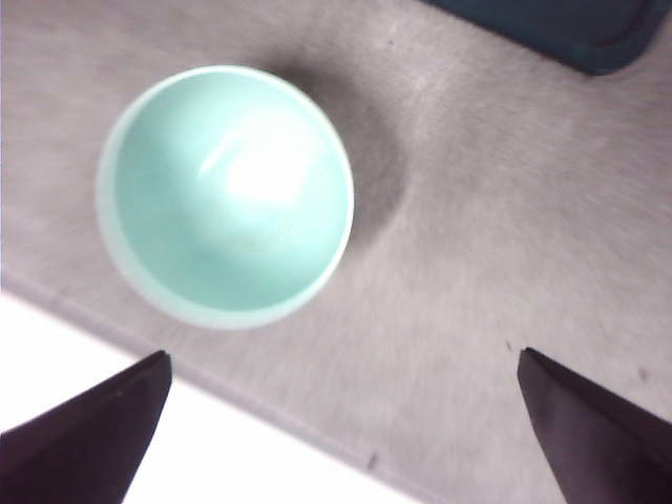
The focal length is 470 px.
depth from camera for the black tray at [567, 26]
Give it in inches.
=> around 9.4 inches
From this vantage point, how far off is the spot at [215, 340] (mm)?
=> around 292 millimeters
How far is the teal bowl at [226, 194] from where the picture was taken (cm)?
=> around 27.6 centimeters
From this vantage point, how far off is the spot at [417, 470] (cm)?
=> around 28.6 centimeters
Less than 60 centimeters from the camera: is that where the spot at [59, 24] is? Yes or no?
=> yes
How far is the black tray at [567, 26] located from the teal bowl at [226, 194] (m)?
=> around 0.201 meters
